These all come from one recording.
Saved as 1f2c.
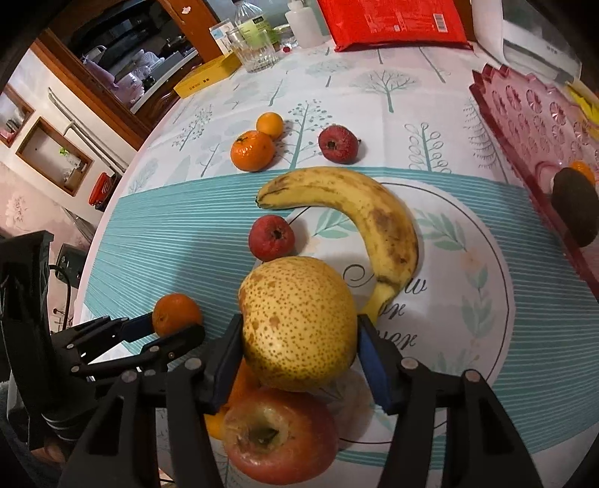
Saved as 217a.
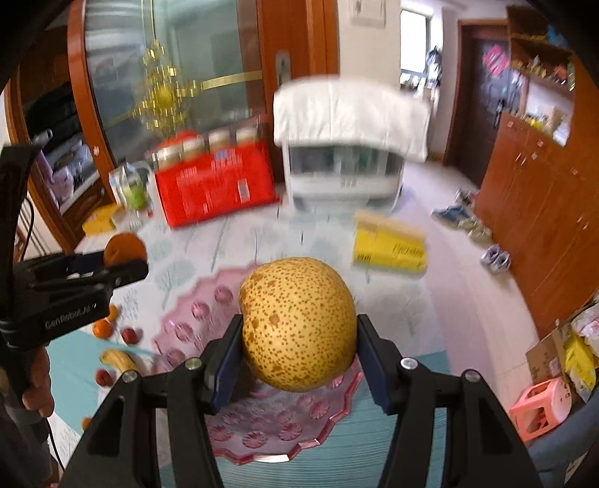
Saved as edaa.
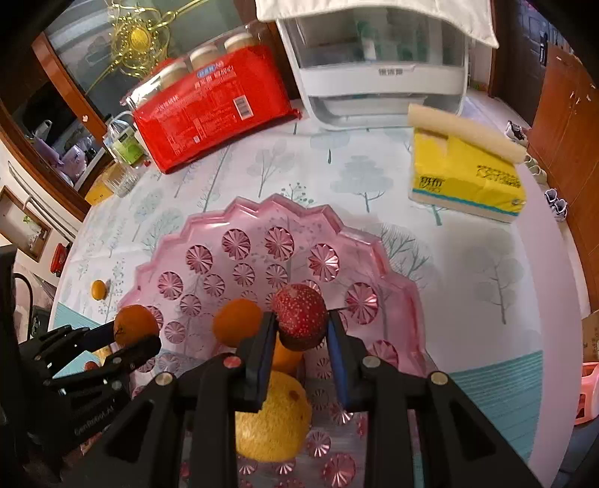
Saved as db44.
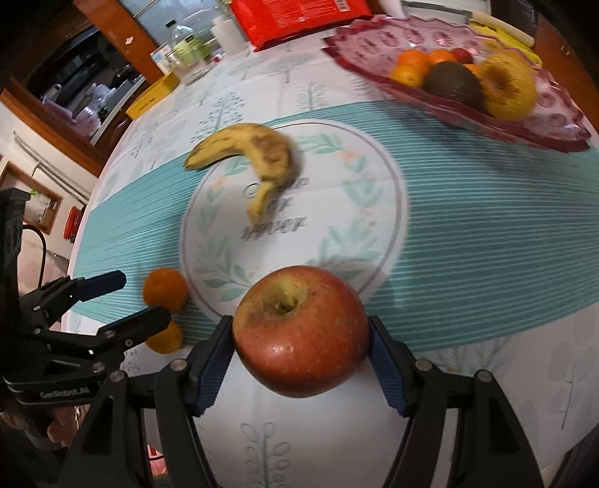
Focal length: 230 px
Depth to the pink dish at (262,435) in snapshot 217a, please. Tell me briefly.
8 inches, roughly.
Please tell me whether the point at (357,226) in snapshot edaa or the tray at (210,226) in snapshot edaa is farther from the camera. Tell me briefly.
Farther: the point at (357,226) in snapshot edaa
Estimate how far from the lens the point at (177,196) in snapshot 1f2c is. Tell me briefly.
Looks like 10 inches.
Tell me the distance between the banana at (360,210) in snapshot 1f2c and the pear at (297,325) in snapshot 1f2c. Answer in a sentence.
The distance is about 3 inches.
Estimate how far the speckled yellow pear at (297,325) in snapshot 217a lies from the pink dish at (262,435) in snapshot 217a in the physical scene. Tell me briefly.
Around 8 inches, point to point.
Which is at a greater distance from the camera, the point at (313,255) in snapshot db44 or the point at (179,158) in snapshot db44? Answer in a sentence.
That would be the point at (179,158) in snapshot db44.
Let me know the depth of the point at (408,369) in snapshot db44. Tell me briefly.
Roughly 3 inches from the viewpoint.
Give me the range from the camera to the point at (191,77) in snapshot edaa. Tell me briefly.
About 11 inches from the camera.
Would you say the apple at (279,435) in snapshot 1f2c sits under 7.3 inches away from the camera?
yes
